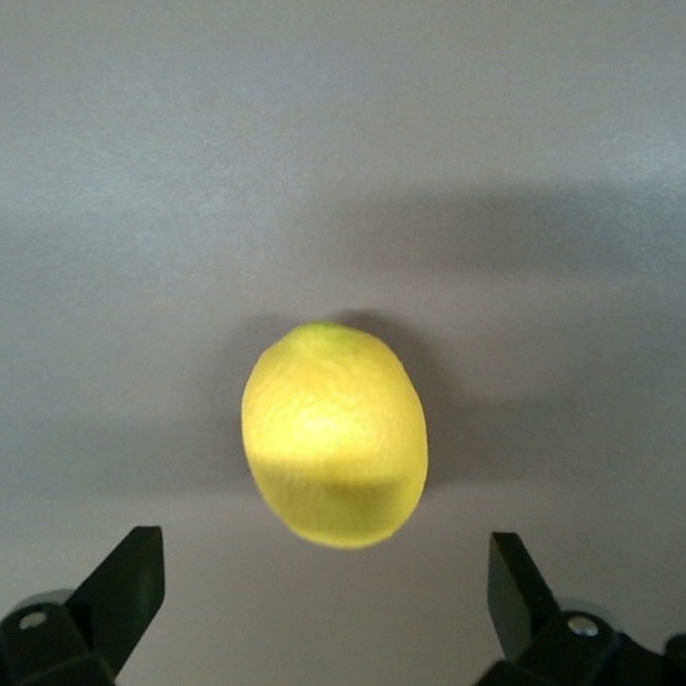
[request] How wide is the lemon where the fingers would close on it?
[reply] 6.0 cm.
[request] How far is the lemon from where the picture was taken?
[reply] 16.9 cm.
